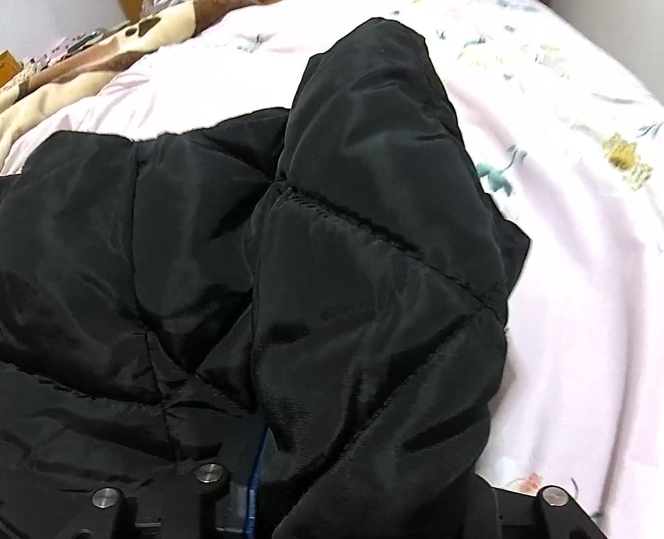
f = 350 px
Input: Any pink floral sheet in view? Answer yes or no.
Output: Yes
